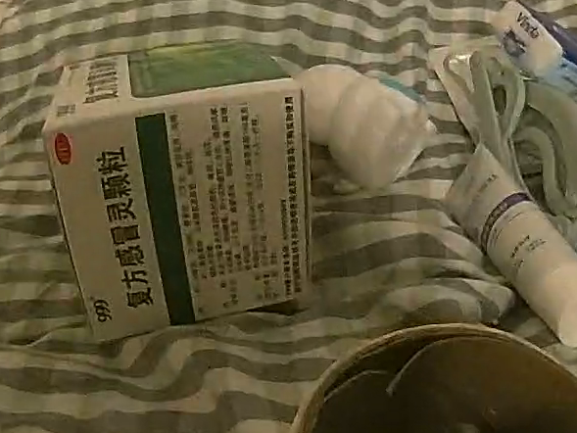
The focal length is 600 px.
Prompt: Versus the white bottle, is the white tube further right or further left in the image?
Response: right

Prompt: relative to the white bottle, is the green-and-white medicine box at (x=177, y=189) left or right in the picture?
Response: left

Prompt: Horizontal direction for moving the white bottle to the blue-and-white pack? (left/right)
Response: right

